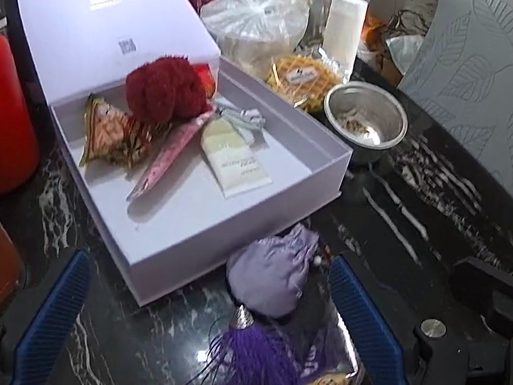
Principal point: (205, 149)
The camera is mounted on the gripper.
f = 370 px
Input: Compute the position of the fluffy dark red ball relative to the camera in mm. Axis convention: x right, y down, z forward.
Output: (-33, -61, 336)
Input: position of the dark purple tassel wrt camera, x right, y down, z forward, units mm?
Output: (33, 150, 219)
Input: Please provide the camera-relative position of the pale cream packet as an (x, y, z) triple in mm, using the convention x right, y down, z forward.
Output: (30, 6, 369)
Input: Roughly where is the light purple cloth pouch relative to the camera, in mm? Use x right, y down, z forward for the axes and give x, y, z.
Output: (50, 88, 251)
